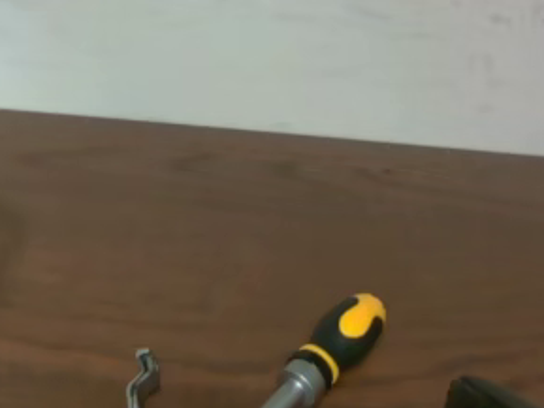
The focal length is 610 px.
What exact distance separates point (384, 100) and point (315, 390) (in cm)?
34.9

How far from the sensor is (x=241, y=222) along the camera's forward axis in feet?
1.545

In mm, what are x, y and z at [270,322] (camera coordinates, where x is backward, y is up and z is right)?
(-378, -72, -3)

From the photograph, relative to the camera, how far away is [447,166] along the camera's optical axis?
61.8 centimetres

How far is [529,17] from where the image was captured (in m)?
0.578

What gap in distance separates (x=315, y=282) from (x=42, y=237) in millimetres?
189

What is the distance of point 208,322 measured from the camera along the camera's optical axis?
36.6 centimetres

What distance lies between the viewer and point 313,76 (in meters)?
0.579

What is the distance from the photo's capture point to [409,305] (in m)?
0.420

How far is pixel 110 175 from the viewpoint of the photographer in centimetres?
49.7

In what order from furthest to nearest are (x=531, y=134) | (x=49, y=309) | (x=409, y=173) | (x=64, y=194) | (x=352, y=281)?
(x=531, y=134)
(x=409, y=173)
(x=64, y=194)
(x=352, y=281)
(x=49, y=309)

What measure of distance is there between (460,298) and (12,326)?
0.289 m

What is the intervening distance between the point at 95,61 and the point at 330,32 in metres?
0.212

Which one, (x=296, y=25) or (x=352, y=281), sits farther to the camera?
(x=296, y=25)

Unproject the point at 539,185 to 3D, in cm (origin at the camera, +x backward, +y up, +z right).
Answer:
(-61.1, 1.7, 23.5)

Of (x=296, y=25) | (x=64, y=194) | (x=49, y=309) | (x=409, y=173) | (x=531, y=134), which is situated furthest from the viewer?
(x=531, y=134)

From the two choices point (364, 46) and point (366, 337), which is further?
point (364, 46)

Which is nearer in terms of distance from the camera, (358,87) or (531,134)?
(358,87)

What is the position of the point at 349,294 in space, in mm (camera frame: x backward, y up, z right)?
(-418, -59, 48)

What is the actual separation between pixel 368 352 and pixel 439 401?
0.044 meters

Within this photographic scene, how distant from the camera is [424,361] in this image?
1.232ft

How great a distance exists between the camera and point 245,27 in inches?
21.49

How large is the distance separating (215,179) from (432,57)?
226mm
